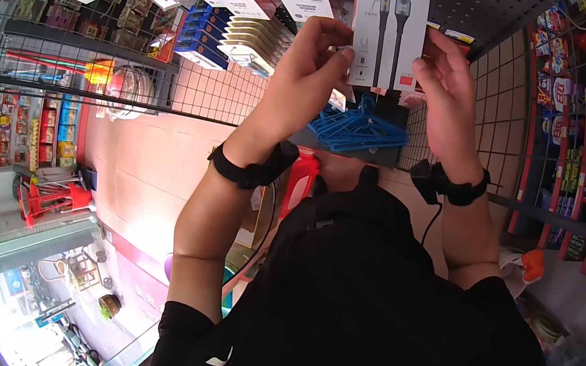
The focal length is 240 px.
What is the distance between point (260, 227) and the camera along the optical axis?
2.763ft

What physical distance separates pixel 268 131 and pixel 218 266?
0.622 ft

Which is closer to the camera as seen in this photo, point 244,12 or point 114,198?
point 244,12

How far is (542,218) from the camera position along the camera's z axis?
929 mm

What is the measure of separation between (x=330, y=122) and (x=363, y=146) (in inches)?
8.25

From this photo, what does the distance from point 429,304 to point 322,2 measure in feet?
2.238

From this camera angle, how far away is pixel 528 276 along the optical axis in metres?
0.841

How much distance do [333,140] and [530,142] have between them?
4.122 ft

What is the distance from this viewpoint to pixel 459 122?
7.82 inches

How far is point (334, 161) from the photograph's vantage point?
1.409m

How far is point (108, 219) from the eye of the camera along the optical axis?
2232 millimetres

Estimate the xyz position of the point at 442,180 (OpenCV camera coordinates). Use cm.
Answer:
(18.8, -0.1, 26.8)

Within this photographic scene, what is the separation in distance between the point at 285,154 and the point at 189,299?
0.754 ft

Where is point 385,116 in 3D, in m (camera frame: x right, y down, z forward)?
(0.443, -0.323, 1.092)

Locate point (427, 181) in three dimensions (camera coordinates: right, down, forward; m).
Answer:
(0.170, 0.000, 0.277)

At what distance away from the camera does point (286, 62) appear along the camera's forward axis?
0.210m

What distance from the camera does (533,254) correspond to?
0.816m

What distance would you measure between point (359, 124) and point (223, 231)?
1035 millimetres

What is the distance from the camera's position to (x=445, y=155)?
234 millimetres
